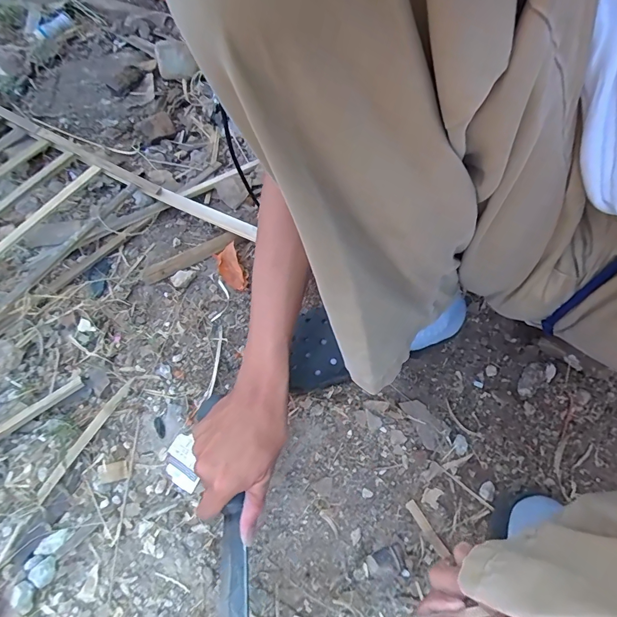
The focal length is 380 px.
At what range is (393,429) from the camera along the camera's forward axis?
490mm

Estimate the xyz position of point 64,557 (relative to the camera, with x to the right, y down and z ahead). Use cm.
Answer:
(-27.1, 27.6, 41.9)

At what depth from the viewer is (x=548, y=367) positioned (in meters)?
0.527

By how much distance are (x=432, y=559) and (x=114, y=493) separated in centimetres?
38.3

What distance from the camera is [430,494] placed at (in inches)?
18.18

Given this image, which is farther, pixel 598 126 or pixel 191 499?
pixel 191 499

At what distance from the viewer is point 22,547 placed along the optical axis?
0.419 metres

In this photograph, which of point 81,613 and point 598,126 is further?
point 81,613

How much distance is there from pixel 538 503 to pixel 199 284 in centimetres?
53.5

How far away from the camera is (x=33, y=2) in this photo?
0.991 metres

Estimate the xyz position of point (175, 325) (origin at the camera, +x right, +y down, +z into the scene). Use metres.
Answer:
(-0.192, 0.024, 0.548)

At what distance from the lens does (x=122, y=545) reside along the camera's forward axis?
1.409ft

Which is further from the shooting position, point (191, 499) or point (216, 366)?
point (216, 366)

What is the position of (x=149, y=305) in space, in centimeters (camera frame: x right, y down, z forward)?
(-24.6, -0.4, 58.5)

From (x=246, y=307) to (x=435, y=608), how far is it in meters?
0.421

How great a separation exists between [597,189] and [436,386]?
0.345m

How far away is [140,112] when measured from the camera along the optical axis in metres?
0.778

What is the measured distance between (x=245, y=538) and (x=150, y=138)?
0.716 metres

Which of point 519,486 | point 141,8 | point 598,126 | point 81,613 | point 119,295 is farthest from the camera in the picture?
point 141,8

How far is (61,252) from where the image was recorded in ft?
1.907

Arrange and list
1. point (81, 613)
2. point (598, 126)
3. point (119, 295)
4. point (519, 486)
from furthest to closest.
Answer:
point (119, 295)
point (519, 486)
point (81, 613)
point (598, 126)

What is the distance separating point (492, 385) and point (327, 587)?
33.3 centimetres

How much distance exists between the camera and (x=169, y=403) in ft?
1.669
